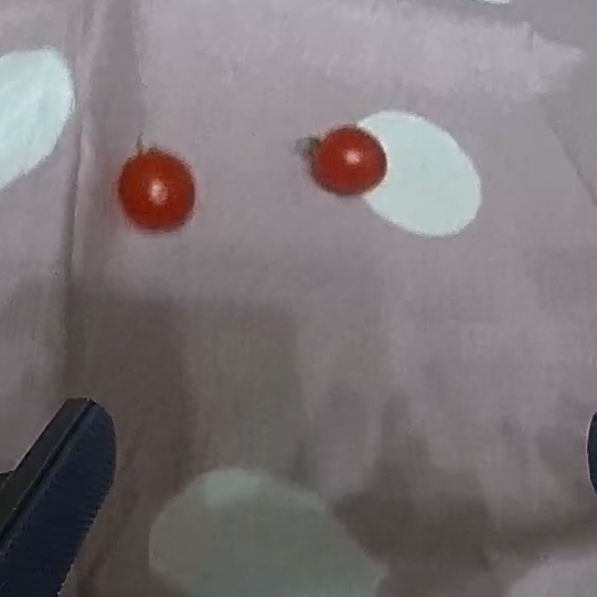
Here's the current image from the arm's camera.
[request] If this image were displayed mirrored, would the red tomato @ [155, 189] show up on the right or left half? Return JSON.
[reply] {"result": "right"}
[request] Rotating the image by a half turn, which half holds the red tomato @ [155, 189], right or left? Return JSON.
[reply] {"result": "right"}
